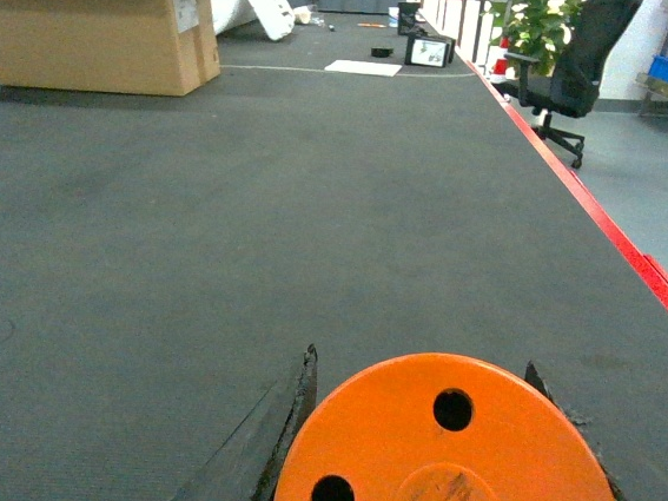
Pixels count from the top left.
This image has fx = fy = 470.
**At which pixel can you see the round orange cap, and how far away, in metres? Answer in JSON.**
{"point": [444, 467], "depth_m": 0.07}

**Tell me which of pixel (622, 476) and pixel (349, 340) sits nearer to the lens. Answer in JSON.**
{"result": "pixel (622, 476)"}

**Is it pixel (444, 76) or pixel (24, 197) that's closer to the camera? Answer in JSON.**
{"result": "pixel (24, 197)"}

